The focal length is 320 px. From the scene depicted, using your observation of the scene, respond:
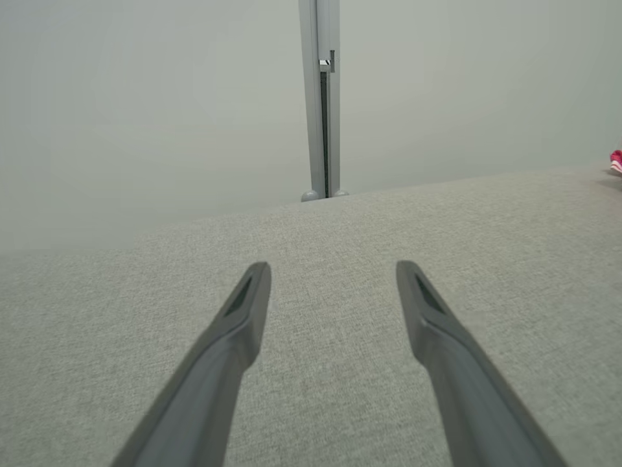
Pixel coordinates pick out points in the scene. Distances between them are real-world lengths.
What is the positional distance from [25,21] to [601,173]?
849mm

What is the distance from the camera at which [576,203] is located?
0.305 m

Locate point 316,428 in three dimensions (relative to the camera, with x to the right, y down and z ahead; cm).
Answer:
(0.2, 8.7, 13.8)

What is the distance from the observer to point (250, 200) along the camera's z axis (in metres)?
0.698

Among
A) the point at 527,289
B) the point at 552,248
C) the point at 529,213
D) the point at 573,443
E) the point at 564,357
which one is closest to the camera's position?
the point at 573,443

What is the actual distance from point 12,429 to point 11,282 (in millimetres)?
168

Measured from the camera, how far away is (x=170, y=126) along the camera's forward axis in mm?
595

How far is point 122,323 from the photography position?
209 millimetres

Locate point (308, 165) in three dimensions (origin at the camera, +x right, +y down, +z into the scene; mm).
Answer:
(-4, -144, 687)

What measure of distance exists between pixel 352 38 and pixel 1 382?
2.064ft

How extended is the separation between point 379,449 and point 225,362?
0.322ft

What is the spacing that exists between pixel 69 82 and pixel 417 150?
642 millimetres

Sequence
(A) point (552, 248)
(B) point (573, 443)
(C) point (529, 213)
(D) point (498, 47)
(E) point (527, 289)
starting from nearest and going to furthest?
(B) point (573, 443) < (E) point (527, 289) < (A) point (552, 248) < (C) point (529, 213) < (D) point (498, 47)

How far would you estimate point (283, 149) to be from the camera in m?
0.658

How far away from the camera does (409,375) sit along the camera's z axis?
155mm

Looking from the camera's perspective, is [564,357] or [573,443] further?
[564,357]

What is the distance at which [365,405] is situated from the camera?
5.67 inches

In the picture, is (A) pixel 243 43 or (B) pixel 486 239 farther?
(A) pixel 243 43

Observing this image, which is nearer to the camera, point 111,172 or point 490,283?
point 490,283

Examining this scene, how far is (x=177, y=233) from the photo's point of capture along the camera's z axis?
1.063 ft

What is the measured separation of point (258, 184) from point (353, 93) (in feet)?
0.857

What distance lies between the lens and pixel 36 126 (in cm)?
55.2

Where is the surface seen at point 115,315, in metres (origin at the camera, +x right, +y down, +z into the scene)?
(-0.128, 0.054, 0.217)
